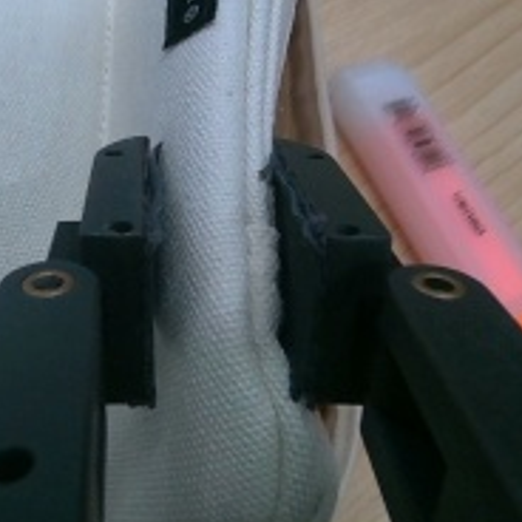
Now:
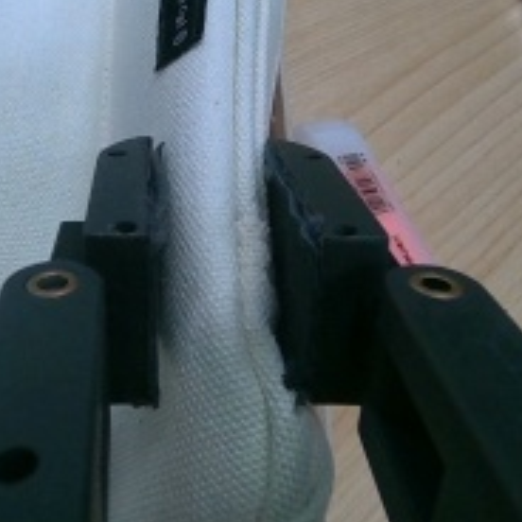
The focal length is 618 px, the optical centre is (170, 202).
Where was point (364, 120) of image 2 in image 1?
[442, 65]
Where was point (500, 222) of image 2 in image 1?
out of view
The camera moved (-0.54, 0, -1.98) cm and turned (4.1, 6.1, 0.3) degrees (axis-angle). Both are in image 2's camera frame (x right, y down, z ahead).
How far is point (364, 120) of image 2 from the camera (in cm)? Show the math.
Match in image 1: (442, 65)
Lens distortion: small
Corrected for the turn = (442, 65) rotated by (-4.1, -6.1, -0.3) degrees = (363, 114)
Parallax in y = 114 - 120 = -6 px, too small to triangulate
Estimated depth ≈ 23.3 cm
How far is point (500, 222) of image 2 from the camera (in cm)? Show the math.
Match in image 1: out of view, so can't triangulate
Estimated depth ≈ 22.2 cm
